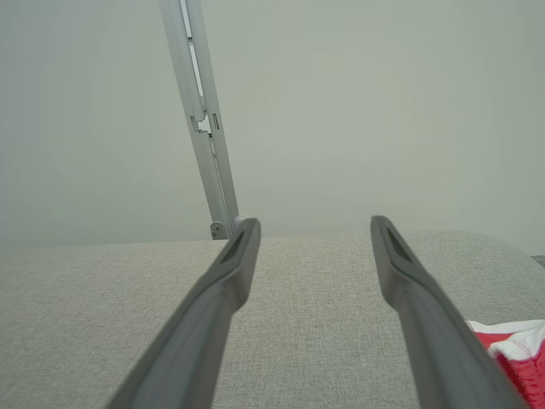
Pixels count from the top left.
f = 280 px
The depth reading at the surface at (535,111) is 539 mm.
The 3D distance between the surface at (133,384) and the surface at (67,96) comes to 776 mm.
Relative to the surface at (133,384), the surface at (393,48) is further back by 479 mm.
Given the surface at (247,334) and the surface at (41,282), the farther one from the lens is the surface at (41,282).
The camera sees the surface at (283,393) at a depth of 202 mm.
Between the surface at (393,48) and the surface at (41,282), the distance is 691 mm.
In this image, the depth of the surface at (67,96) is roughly 651 mm.
